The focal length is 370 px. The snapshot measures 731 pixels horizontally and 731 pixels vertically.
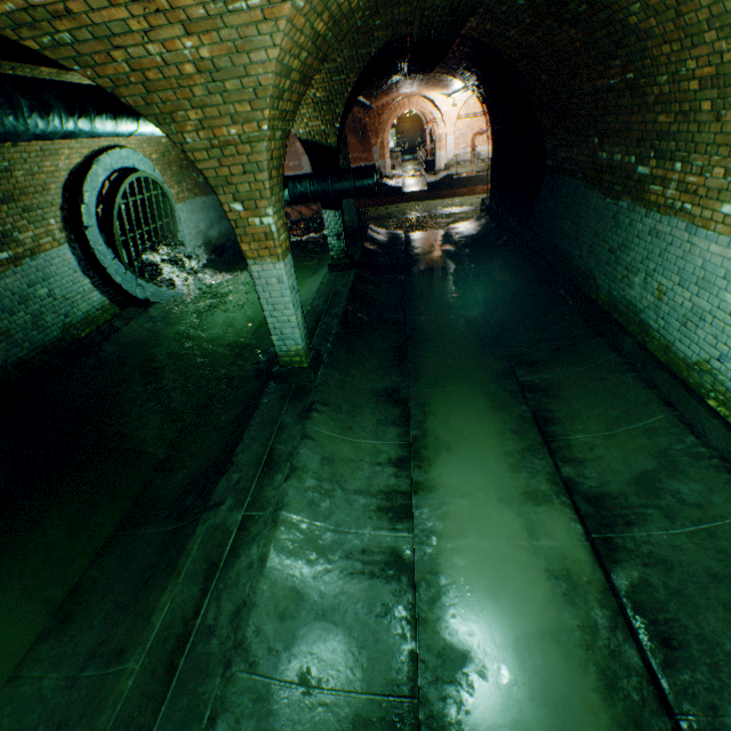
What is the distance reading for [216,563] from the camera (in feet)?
10.6

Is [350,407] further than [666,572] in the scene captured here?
Yes

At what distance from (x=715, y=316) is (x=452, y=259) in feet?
25.3

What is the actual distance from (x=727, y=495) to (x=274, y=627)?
13.3 ft

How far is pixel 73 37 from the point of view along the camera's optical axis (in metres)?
2.81

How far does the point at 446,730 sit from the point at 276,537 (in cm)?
188

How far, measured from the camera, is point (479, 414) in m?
5.15

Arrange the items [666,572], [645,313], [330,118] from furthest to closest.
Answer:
[330,118]
[645,313]
[666,572]

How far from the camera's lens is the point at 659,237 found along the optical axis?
4.38 m

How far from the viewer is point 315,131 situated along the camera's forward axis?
7.81 meters

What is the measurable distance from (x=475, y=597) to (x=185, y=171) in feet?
41.9

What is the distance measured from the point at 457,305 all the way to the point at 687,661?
21.6 ft

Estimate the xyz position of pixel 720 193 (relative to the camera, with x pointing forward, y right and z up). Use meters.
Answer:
(3.48, 3.37, 1.64)

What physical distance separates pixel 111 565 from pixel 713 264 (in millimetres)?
6765

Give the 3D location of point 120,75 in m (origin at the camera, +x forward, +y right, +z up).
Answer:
(3.12, -2.09, 2.47)

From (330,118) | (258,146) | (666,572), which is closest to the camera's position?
(666,572)

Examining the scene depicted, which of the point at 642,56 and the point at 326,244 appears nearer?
the point at 642,56

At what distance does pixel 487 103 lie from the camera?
11219mm

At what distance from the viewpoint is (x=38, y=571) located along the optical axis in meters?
3.92

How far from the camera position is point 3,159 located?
18.9ft

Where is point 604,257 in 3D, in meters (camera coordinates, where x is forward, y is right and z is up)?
(5.65, 3.70, 1.67)

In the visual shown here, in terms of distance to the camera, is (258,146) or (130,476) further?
(130,476)

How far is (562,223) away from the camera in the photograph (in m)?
7.11
